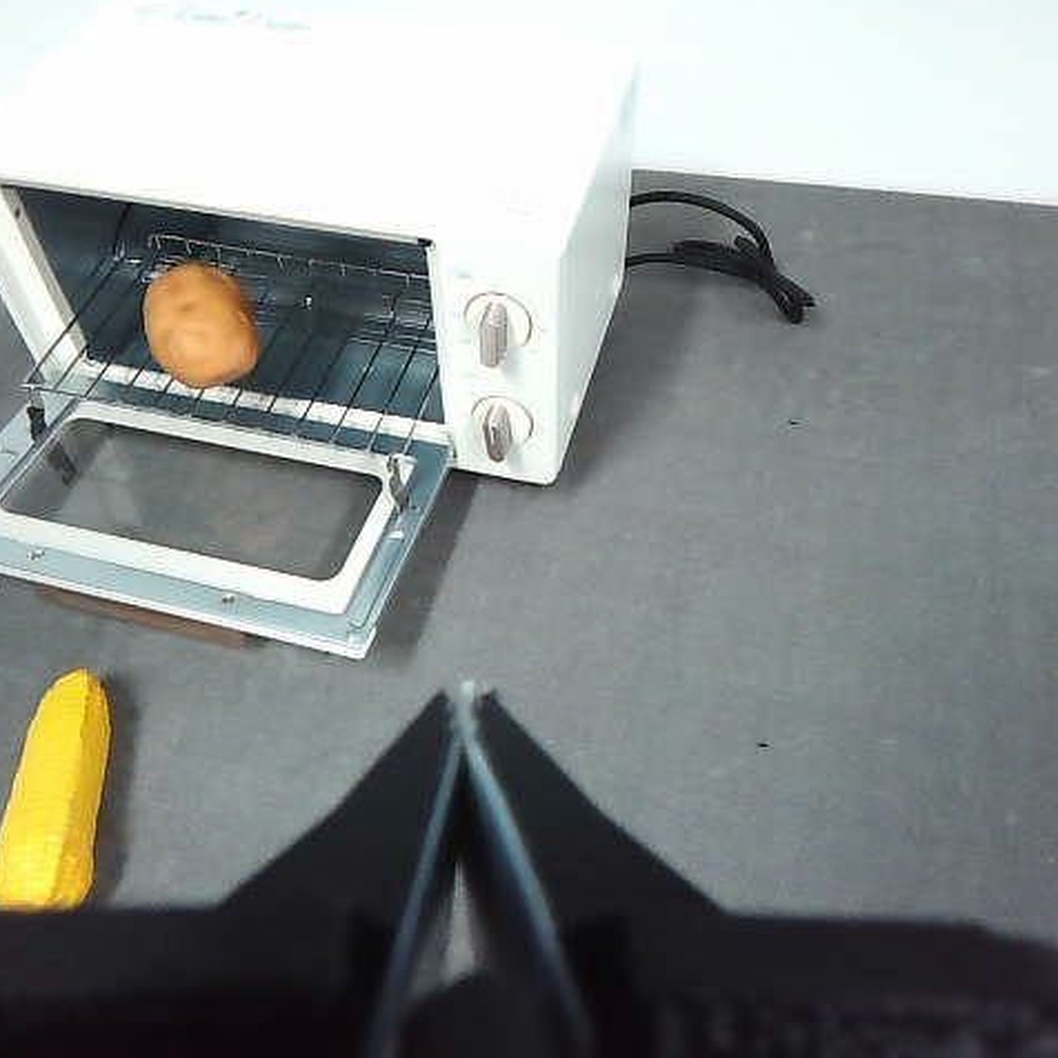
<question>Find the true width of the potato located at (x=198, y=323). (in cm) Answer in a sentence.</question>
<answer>The width across the potato located at (x=198, y=323) works out to 6.0 cm.</answer>
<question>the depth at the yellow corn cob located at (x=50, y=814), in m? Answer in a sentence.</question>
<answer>In this image, the depth of the yellow corn cob located at (x=50, y=814) is roughly 0.489 m.</answer>
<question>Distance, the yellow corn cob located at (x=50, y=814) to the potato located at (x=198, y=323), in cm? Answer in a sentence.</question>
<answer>The straight-line distance between the yellow corn cob located at (x=50, y=814) and the potato located at (x=198, y=323) is 26.9 cm.</answer>
